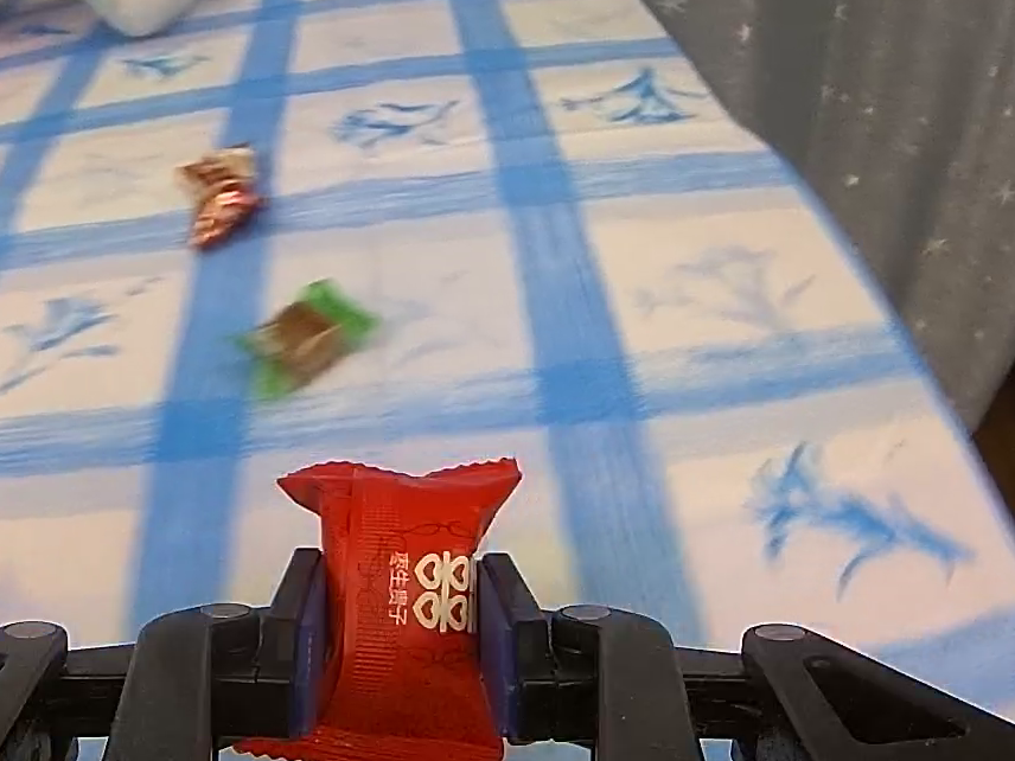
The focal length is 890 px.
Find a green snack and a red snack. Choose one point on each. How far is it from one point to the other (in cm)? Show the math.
Green snack: pixel (320, 325), depth ≈ 27.6 cm
Red snack: pixel (406, 704), depth ≈ 12.9 cm
Gap in the image plane ≈ 6.9 cm
Depth gap = 27.6 - 12.9 = 14.7 cm
Straight-line distance = √(gap in the image plane² + depth gap²) = √(6.9² + 14.7²) = 16.2 cm
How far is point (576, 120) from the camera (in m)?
0.369
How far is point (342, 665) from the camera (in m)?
0.129
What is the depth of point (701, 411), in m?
0.249
